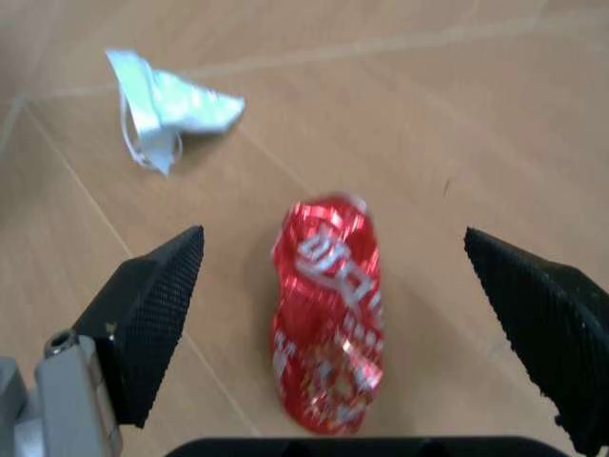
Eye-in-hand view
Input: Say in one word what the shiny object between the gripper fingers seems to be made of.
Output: Metal
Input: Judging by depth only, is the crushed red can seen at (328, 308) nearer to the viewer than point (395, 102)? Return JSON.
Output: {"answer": true}
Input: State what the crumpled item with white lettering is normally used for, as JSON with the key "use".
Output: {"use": "holding a drink"}
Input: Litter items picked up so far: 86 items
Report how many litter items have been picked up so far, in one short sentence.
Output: So far, 86 litter items have been picked up.
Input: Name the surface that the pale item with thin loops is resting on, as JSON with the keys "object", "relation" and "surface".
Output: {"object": "pale item with thin loops", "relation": "on", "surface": "tiled floor"}
